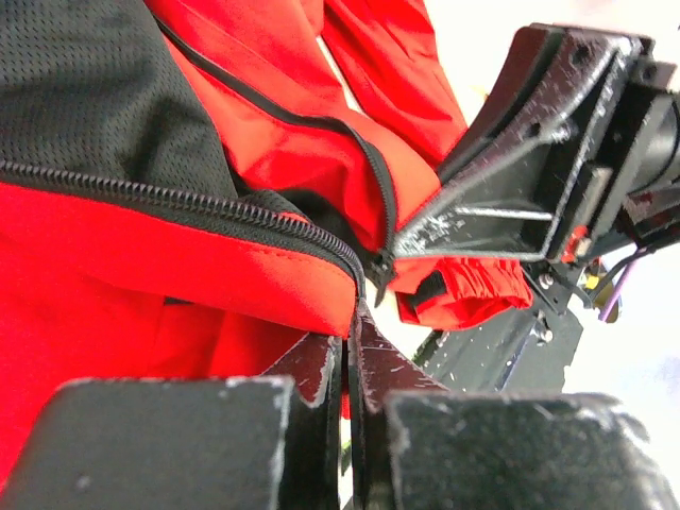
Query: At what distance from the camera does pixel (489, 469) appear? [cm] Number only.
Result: 3.0
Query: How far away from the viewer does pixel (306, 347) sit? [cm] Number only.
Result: 9.9
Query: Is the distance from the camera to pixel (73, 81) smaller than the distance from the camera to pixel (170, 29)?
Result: yes
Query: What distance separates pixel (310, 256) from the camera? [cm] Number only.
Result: 10.9
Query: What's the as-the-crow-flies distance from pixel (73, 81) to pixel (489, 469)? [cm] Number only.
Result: 18.4
